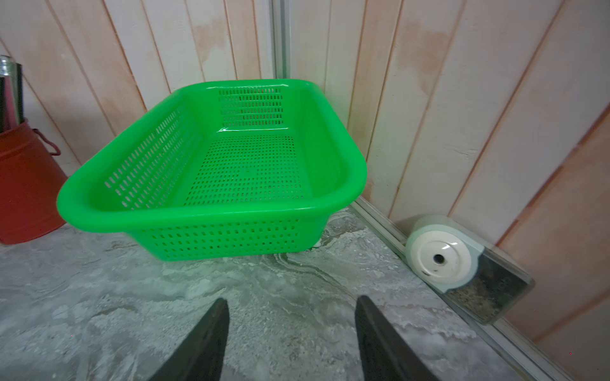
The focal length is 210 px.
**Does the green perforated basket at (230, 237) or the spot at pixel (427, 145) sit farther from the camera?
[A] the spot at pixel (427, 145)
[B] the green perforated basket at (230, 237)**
A

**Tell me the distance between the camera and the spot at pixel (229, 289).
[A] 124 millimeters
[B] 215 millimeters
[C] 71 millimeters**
B

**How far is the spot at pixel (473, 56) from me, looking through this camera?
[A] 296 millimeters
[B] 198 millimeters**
B

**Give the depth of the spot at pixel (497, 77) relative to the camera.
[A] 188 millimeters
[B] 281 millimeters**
A

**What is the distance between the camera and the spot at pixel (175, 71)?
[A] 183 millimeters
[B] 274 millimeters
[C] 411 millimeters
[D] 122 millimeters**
C

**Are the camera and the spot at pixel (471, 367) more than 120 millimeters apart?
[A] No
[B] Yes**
B

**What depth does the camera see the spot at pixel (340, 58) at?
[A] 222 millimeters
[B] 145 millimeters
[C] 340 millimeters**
C

